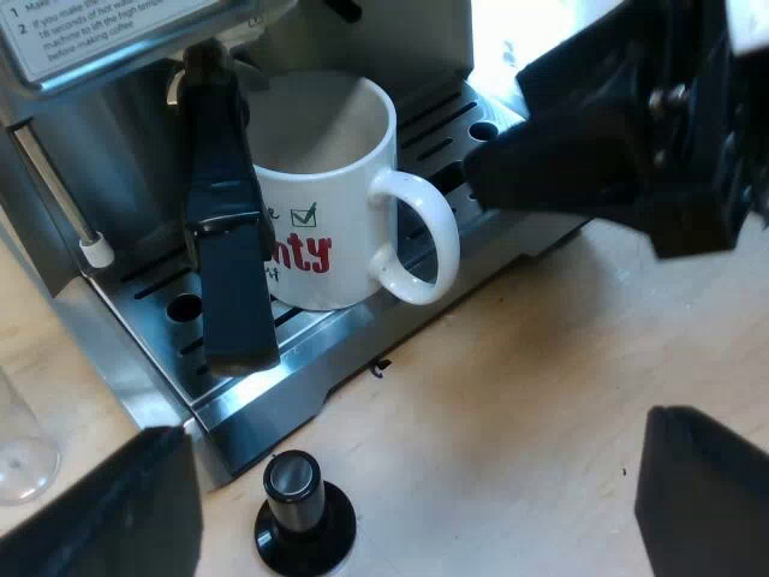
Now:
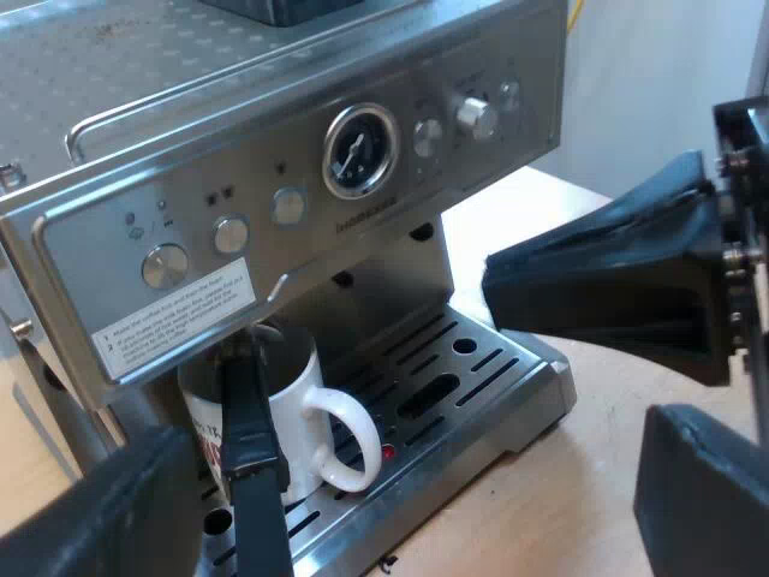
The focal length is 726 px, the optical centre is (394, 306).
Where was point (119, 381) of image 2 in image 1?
[40, 86]
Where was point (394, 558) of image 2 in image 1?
[387, 362]
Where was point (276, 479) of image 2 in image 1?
[258, 239]
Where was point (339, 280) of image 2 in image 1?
[340, 10]
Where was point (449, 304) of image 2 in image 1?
[467, 82]
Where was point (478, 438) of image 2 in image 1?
[494, 235]
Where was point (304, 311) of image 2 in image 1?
[294, 67]
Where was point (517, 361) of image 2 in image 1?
hidden
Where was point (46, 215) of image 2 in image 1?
out of view
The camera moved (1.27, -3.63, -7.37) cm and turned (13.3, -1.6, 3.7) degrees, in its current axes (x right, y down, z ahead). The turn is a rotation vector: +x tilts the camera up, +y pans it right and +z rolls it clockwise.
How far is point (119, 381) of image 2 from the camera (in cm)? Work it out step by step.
Same point in image 1: (40, 86)
Lens distortion: small
With the camera's turn undone = (40, 86) rotated by (-13.3, 1.6, -3.7) degrees = (70, 284)
Shift in y = 284 − 381 = -97 px
Pixels from centre = 284 − 306 = -22 px
Depth = (focal length × move down − pixels from centre × move ahead) ÷ shift = (726 × (-3.63) − (-22) × (-7.37)) ÷ (-97) = (-2635.38 − 162.14) ÷ (-97) = -2797.52 ÷ (-97) = 28.8 cm
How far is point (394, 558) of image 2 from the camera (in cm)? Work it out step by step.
Same point in image 1: (387, 362)
Lens distortion: small
With the camera's turn undone = (387, 362) rotated by (-13.3, 1.6, -3.7) degrees = (417, 537)
Shift in x = 417 − 394 = 23 px
Pixels from centre = 417 − 394 = 23 px
Depth = (focal length × move right − pixels from centre × move ahead) ÷ shift = (726 × 1.27 − 23 × (-7.37)) ÷ 23 = (922.02 − (-169.51)) ÷ 23 = 1091.53 ÷ 23 = 47.5 cm
